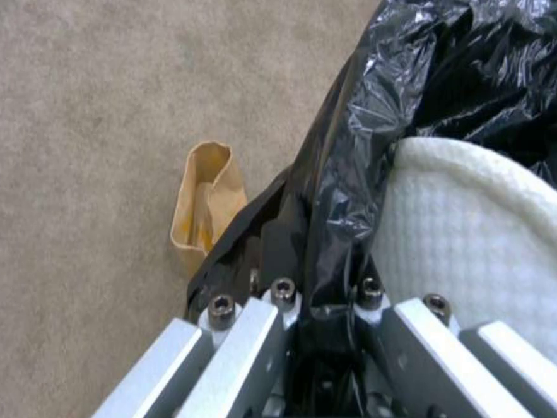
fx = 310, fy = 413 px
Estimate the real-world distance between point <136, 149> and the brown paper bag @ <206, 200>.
Around 15.8 cm
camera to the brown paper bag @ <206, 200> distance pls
Around 50.6 cm
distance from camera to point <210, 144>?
Around 50.6 cm
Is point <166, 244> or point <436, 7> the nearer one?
Point <436, 7>
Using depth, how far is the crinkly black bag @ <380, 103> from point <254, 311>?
Around 7.2 cm
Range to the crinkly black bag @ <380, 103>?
Around 11.3 cm
